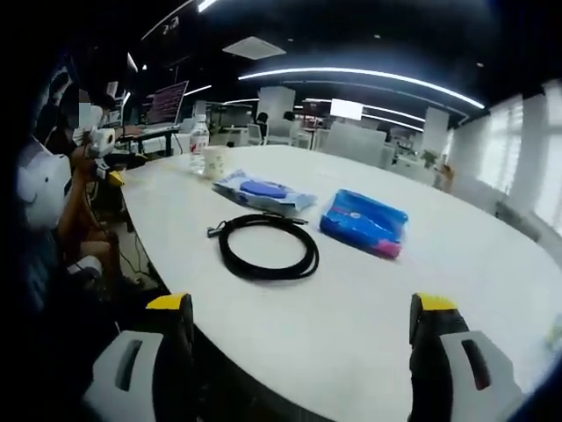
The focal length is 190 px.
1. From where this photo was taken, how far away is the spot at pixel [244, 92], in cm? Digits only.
431.7
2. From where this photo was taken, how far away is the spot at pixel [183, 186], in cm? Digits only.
39.5
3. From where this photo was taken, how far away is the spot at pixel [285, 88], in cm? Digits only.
441.1
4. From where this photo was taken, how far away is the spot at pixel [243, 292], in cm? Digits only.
17.2
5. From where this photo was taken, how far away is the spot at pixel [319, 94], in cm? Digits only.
442.9
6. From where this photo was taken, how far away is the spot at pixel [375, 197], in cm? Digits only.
50.4
